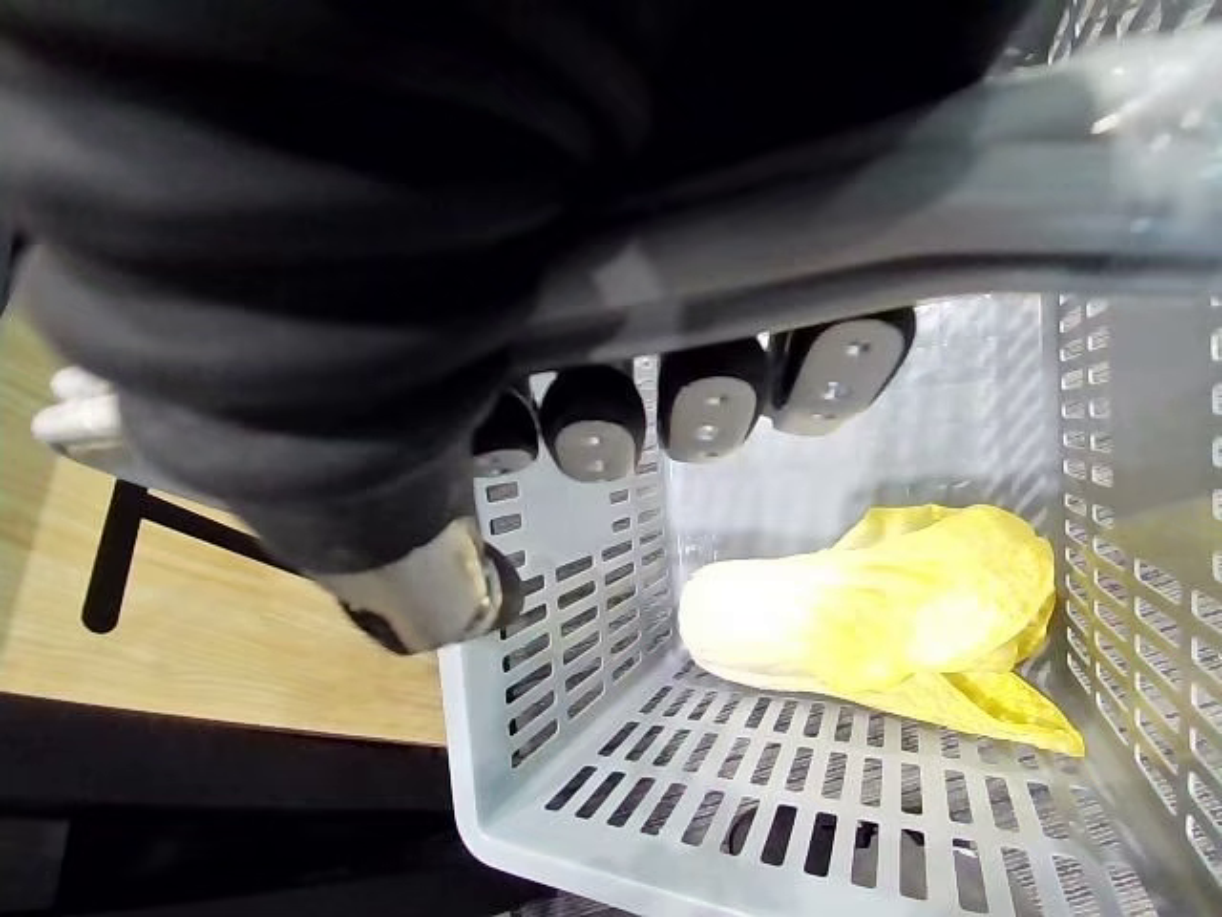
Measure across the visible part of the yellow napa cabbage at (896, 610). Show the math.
Actual size ≈ 10.4 cm
Opposite edges: (875, 710), (919, 506)
Size in pixels = √((919 - 875)² + (710 - 506)²) = 209 px
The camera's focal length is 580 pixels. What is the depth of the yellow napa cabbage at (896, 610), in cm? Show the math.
Distance from the camera = focal length · actual size / size in pixels = 580 · 10.4 / 209 = 28.9 cm
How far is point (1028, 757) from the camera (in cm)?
25.0
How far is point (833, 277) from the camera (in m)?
0.061
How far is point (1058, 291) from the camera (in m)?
0.061
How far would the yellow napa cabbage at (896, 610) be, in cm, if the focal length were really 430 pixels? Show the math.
Distance from the camera = focal length · actual size / size in pixels = 430 · 10.4 / 209 = 21.4 cm
